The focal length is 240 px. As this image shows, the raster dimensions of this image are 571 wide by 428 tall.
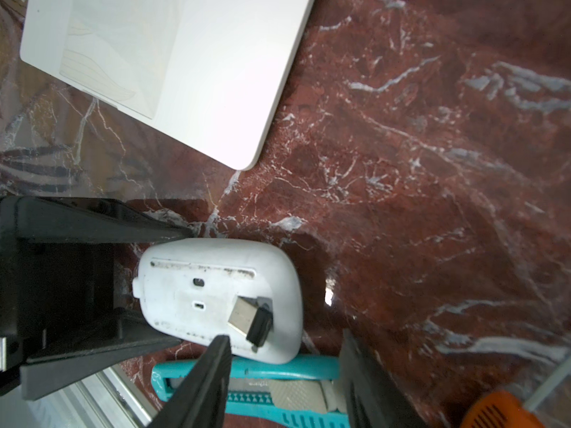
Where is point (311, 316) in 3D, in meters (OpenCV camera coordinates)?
(0.014, 0.051, 0.129)

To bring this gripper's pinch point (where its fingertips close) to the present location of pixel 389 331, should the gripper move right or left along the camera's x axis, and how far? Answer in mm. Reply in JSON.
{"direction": "right", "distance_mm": 48}

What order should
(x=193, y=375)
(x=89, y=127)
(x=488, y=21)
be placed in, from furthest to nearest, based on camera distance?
(x=89, y=127) → (x=488, y=21) → (x=193, y=375)

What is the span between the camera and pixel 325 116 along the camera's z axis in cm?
12.2

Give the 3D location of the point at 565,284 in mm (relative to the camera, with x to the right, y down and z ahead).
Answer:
(101, 24, 87)

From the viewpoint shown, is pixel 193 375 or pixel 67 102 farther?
pixel 67 102

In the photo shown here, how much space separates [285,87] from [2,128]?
38.2cm

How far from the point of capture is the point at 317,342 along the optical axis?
12.8 centimetres

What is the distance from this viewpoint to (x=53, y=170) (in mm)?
240

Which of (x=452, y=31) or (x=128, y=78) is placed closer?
(x=452, y=31)

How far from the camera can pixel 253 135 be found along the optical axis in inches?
5.07

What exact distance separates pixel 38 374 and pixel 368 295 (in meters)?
0.176

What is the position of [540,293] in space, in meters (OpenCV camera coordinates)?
(0.095, 0.028, 0.090)

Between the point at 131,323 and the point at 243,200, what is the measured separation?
0.400 ft

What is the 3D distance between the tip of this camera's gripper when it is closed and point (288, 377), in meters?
0.035

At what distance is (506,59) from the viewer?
92 mm

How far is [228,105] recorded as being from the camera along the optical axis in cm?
13.5

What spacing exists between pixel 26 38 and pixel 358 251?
14.37 inches

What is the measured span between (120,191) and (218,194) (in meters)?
0.101

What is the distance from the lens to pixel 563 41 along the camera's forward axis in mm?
85

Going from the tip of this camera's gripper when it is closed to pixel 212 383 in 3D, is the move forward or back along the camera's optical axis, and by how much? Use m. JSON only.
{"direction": "back", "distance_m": 0.021}

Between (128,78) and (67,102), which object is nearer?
(128,78)

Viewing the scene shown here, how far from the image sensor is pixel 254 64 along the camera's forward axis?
12.8cm

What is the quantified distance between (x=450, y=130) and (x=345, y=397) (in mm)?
109

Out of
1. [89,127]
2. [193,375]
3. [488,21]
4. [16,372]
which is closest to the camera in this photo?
[193,375]

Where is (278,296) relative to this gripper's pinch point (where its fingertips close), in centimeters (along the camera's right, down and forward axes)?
(-0.4, -1.5, 1.3)

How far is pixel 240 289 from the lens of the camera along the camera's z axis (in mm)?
115
